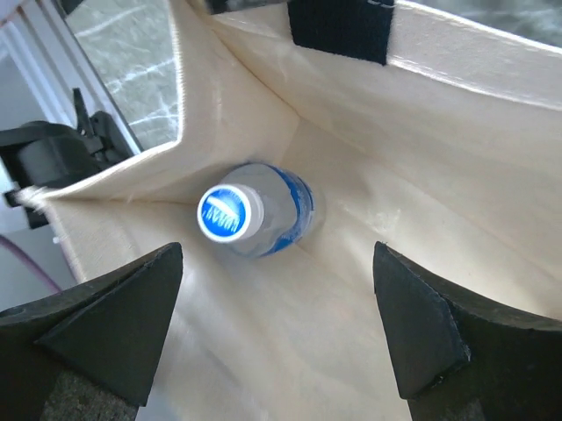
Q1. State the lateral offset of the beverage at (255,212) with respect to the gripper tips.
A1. Left: 1.2 cm.

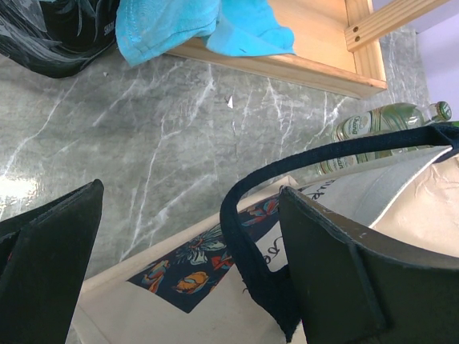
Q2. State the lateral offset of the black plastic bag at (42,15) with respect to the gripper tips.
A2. Left: 10.3 cm.

